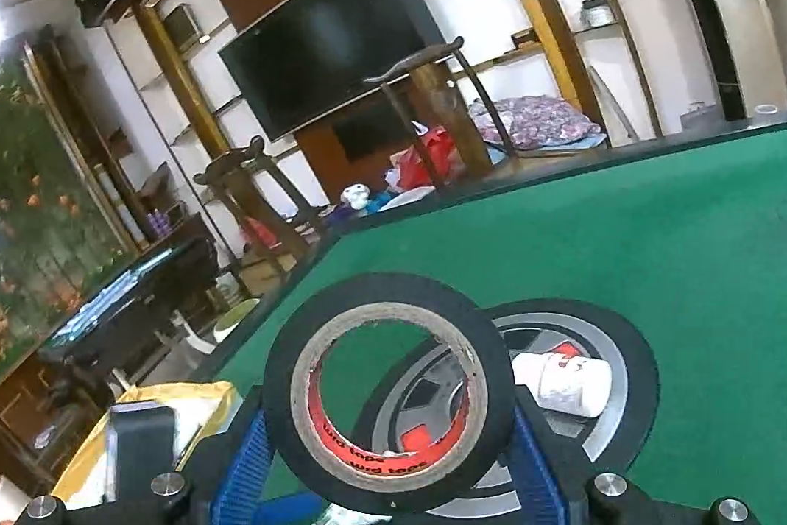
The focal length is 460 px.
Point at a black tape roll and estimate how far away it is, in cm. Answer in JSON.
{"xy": [358, 478], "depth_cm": 10.2}
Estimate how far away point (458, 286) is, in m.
0.475
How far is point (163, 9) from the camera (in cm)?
242.5
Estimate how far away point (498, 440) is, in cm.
10.0
